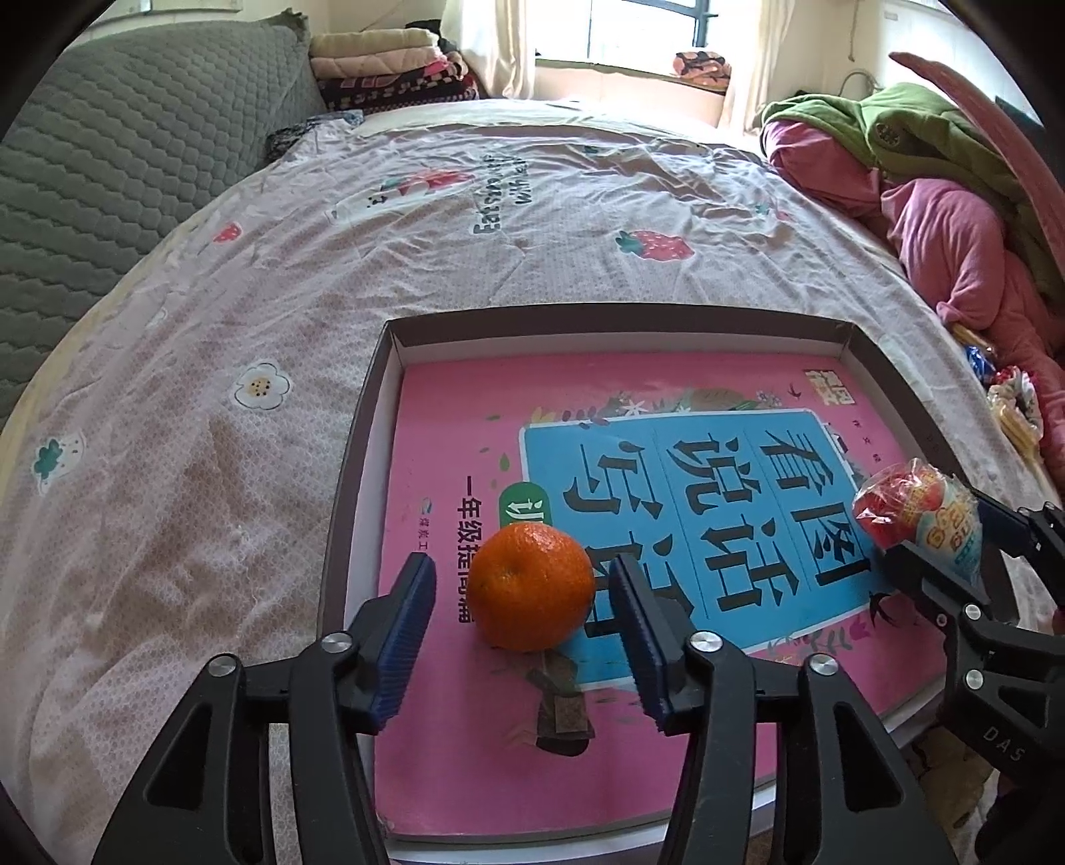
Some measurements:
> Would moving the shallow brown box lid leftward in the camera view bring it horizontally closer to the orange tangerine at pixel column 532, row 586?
No
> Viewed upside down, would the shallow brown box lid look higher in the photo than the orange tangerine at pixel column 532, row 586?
No
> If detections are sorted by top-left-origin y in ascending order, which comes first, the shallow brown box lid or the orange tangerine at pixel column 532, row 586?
The shallow brown box lid
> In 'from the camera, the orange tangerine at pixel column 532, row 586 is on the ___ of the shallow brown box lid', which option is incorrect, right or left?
Left
